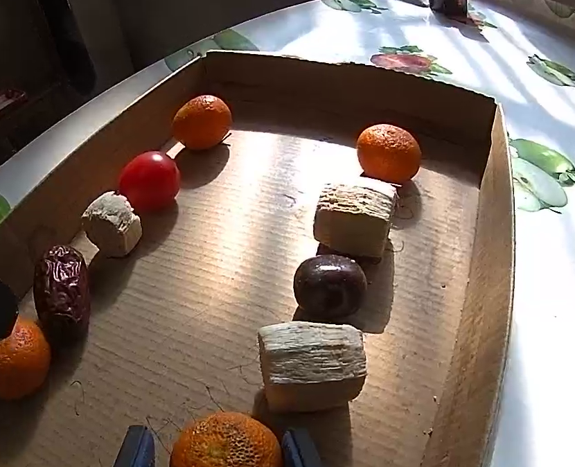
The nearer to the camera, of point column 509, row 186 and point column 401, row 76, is point column 509, row 186.
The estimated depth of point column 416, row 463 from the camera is 12.0 cm.
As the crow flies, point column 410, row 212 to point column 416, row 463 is 12.1 cm.
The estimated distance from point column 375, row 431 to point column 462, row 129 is 19.2 cm.
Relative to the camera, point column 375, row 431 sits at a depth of 12.9 cm.
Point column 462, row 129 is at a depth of 24.5 cm.
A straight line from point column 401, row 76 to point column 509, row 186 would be 11.1 cm long.
